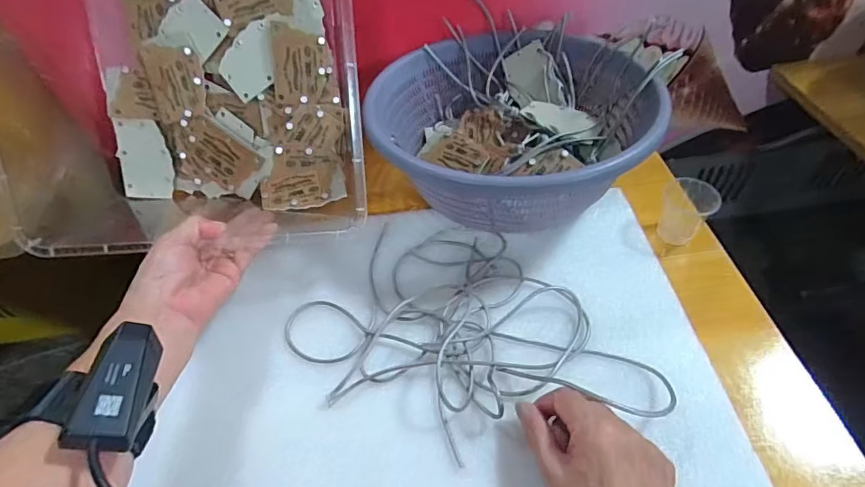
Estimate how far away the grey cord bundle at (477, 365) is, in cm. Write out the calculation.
Edge pixels: (285, 324), (677, 401)
True size ≈ 35.7 cm
Size in the image = √((677 − 285)² + (401 − 324)²) = 399 px
Focal length ≈ 470 px
Depth = focal length × true size ÷ size in the image = 470 × 35.7 ÷ 399 = 42.1 cm
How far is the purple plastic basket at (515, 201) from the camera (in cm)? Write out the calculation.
Edge pixels: (364, 132), (670, 118)
True size ≈ 35.2 cm
Size in the image = √((670 − 364)² + (132 − 118)²) = 306 px
Depth = focal length × true size ÷ size in the image = 470 × 35.2 ÷ 306 = 54.1 cm
